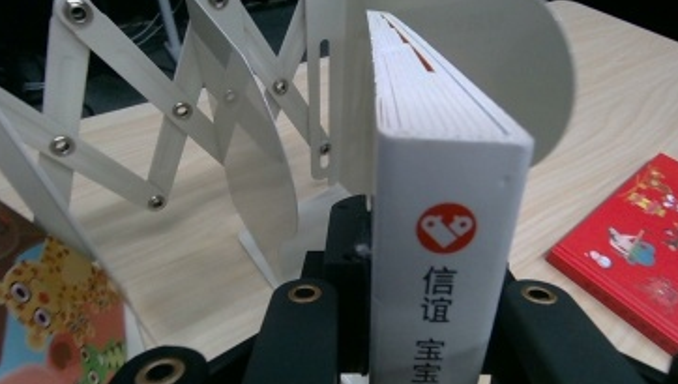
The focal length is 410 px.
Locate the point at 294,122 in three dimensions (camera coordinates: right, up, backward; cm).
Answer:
(-2.6, 4.2, -25.1)

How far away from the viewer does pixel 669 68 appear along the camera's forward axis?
0.477 m

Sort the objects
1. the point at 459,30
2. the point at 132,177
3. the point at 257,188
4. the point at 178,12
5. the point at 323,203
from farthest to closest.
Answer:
the point at 178,12 → the point at 323,203 → the point at 132,177 → the point at 257,188 → the point at 459,30

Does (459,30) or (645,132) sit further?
(645,132)

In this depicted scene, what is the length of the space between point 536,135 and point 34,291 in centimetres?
20.9

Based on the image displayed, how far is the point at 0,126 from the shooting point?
0.155 metres

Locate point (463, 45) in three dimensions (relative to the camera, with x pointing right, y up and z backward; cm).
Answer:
(5.0, 5.8, -16.0)

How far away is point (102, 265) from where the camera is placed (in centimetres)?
22.5

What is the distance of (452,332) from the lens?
6.1cm

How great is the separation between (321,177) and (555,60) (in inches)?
7.25

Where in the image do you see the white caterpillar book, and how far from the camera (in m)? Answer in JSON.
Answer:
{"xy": [437, 210], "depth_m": 0.051}

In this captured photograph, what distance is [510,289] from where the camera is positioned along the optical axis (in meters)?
0.073

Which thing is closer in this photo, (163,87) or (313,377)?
(313,377)

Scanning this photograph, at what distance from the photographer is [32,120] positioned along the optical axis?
0.569ft

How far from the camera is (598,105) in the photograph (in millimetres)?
408

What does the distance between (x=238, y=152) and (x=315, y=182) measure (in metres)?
0.117

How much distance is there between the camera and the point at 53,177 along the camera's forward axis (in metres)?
0.191

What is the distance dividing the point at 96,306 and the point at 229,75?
135 millimetres
